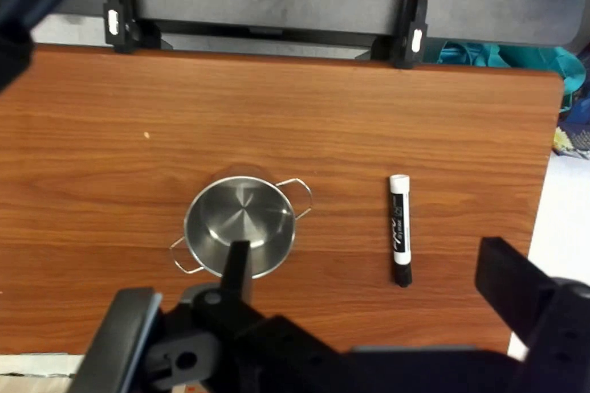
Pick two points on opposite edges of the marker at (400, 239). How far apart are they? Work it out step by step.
Real span: about 12.5 cm
Edge pixels: (398, 174), (402, 287)
Span in the image = sqrt((402 - 398)^2 + (287 - 174)^2) = 113 px
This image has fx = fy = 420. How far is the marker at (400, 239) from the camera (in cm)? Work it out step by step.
Distance = focal length * real span / span in the image = 420 * 12.5 / 113 = 46.5 cm
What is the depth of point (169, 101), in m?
0.400
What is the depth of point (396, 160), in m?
0.427
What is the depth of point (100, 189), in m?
0.414
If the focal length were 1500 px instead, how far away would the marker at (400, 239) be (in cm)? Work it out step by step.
Distance = focal length * real span / span in the image = 1500 * 12.5 / 113 = 165.9 cm
